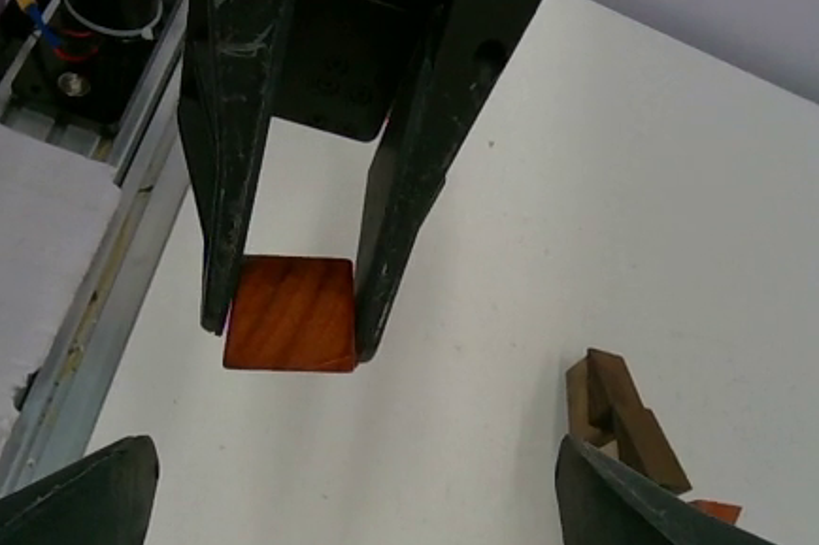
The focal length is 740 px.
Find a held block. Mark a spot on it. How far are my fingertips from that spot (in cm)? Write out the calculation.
Where the fingertips would meet: at (354, 459), depth ~ 14.9 cm
Held block: at (293, 313), depth ~ 17.8 cm
Forward = object depth - fingertip depth = 17.8 - 14.9 = 2.9 cm
Right of the fingertips ~ -1.6 cm
Down from the fingertips ~ -3.2 cm
Straight-line distance = sqrt(forward**2 + right**2 + down**2) = sqrt(2.9**2 + (-1.6)**2 + (-3.2)**2) = 4.6 cm
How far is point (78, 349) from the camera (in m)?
0.429
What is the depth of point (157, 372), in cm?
43.1
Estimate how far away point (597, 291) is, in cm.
57.6
